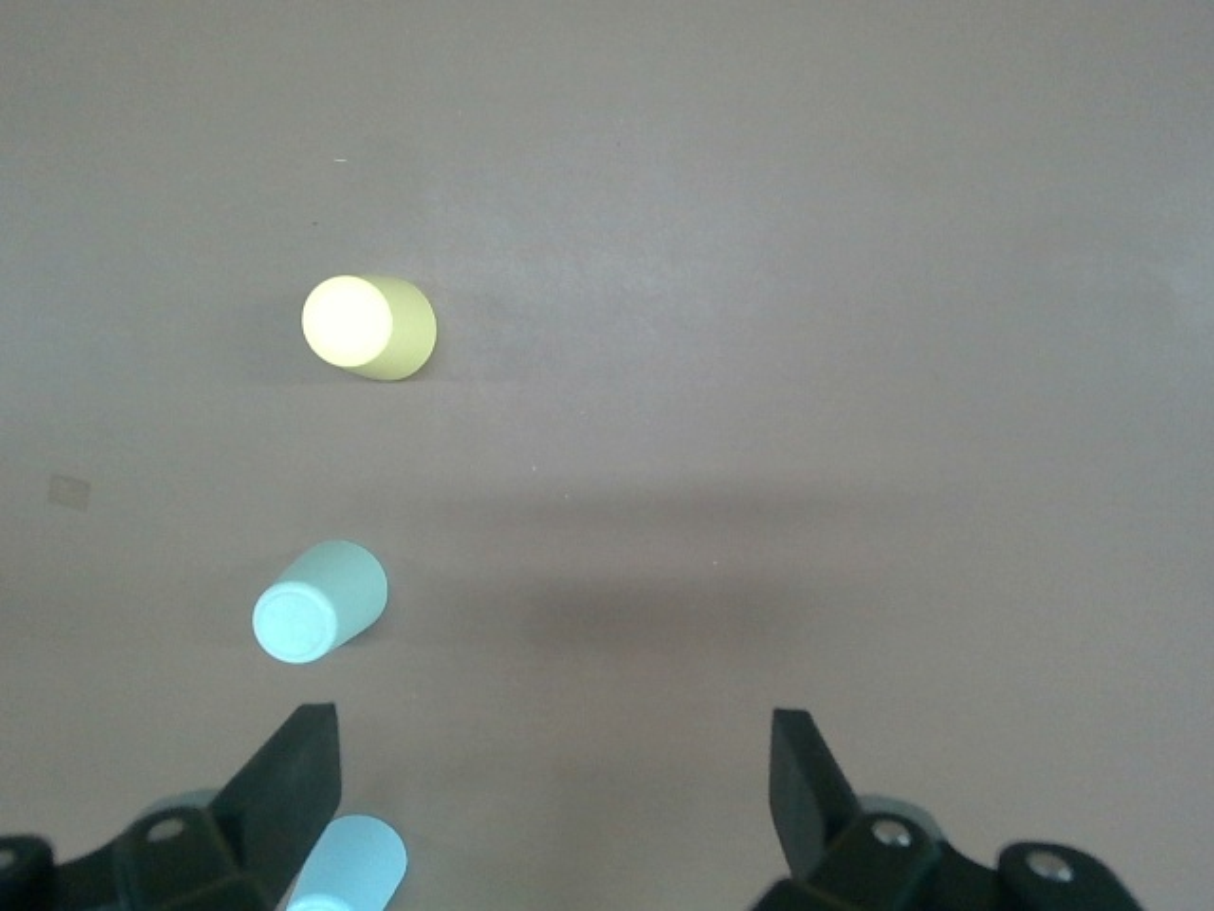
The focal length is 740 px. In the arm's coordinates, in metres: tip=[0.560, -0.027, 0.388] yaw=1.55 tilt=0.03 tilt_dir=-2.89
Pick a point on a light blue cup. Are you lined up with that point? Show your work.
Light blue cup: at (331, 593)
Where the gripper would land: (596, 491)
Gap right in the picture ≈ -0.177 m
Gap up in the picture ≈ -0.057 m
Picture right, in the arm's axes = (cos(yaw), sin(yaw)) = (cos(1.55), sin(1.55)) = (0.021, 1.000)
Picture up, in the arm's axes = (-sin(yaw), cos(yaw)) = (-1.000, 0.021)
Move = gap right * picture right + gap up * picture up = -0.177 * (0.021, 1.000) + (-0.057) * (-1.000, 0.021) = (0.053, -0.178) m
New position = tip + move = (0.560, -0.027) + (0.053, -0.178) = (0.613, -0.205) m
Length of the move = sqrt(0.053^2 + (-0.178)^2) = 0.186 m
Lined up (within 0.02 m)? 0.186 >= 0.02, so no
